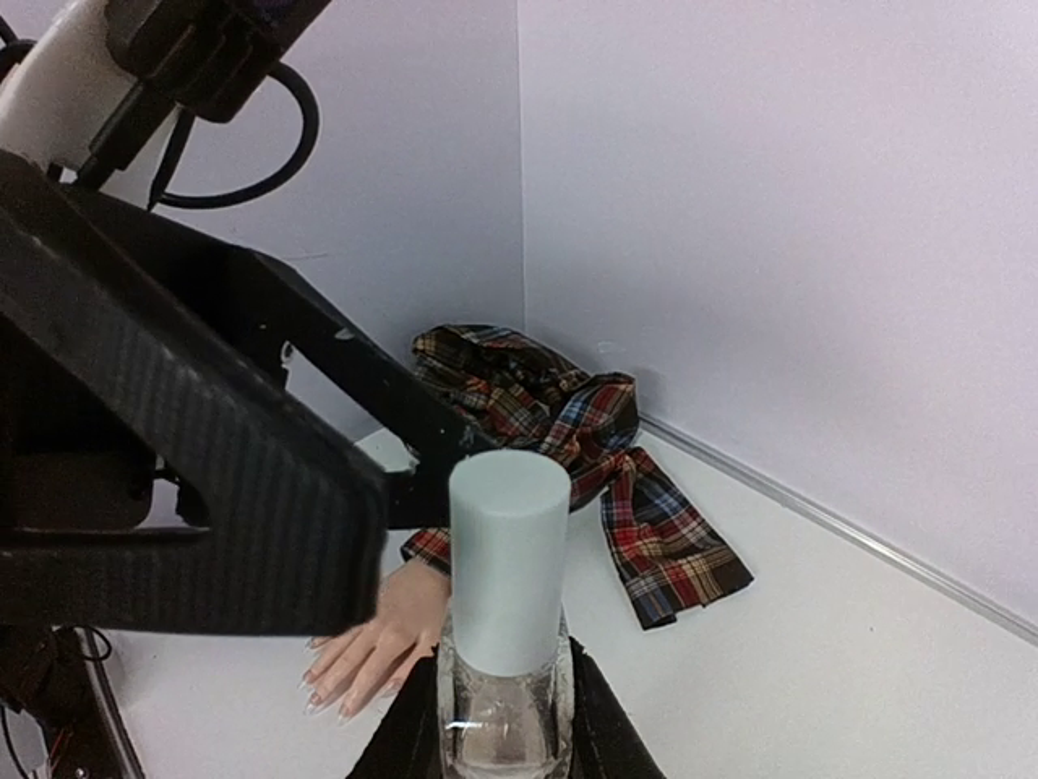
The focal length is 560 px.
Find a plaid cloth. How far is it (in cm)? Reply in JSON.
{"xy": [524, 393], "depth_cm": 67.3}
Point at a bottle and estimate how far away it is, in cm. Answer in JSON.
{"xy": [506, 658], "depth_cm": 7.1}
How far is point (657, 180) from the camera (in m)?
0.62
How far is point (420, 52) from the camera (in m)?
0.58
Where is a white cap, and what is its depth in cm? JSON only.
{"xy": [510, 495], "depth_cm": 6.6}
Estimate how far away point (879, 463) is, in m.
0.54
